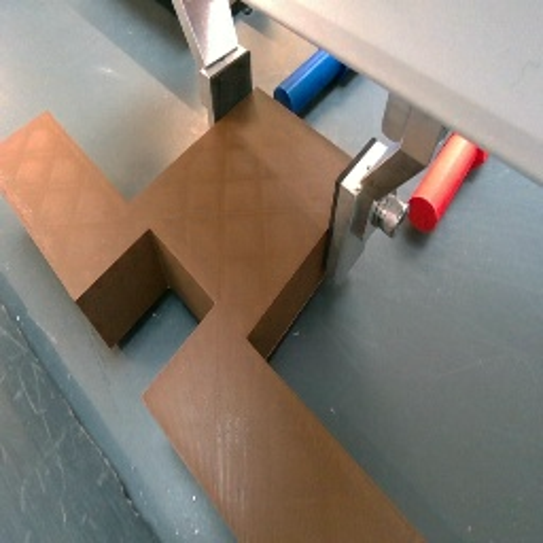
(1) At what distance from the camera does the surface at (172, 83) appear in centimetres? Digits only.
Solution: 20.3
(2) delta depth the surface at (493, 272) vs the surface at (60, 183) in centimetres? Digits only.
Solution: 2.3
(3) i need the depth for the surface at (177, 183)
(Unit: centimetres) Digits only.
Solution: 13.0
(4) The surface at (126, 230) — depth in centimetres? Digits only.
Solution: 12.1
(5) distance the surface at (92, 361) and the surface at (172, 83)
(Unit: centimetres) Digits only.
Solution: 13.4
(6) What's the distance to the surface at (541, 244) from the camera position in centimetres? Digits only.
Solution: 15.9
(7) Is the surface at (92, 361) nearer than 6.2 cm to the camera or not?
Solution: No.
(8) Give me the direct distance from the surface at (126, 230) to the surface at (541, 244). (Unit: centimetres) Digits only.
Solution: 19.0
